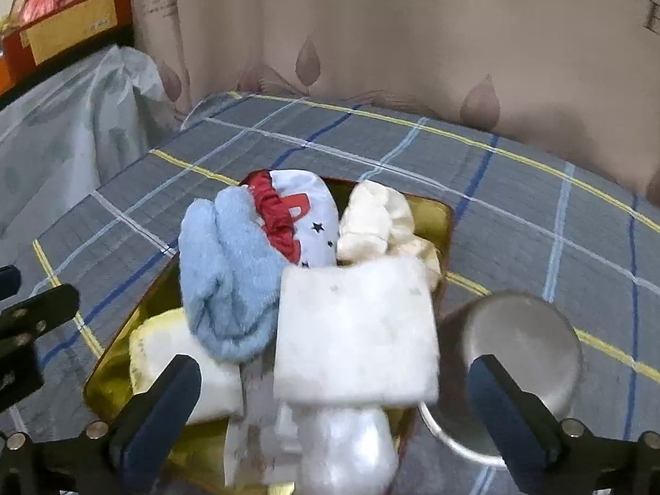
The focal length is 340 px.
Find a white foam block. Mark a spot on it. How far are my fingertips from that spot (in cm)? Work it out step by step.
Where the fingertips would meet: pixel (337, 355), depth ≈ 12.9 cm
White foam block: pixel (356, 331), depth ≈ 14.2 cm
Forward = object depth - fingertip depth = 14.2 - 12.9 = 1.3 cm
Right of the fingertips ≈ 0.8 cm
Down from the fingertips ≈ -0.7 cm
Distance = sqrt(forward^2 + right^2 + down^2) = sqrt(1.3^2 + 0.8^2 + (-0.7)^2) = 1.7 cm
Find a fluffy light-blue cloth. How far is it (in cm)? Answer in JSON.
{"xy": [229, 265], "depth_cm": 15.6}
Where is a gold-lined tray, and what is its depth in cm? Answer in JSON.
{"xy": [196, 456], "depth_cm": 16.7}
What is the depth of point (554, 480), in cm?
5.2
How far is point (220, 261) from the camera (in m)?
0.153
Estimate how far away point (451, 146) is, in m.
0.386
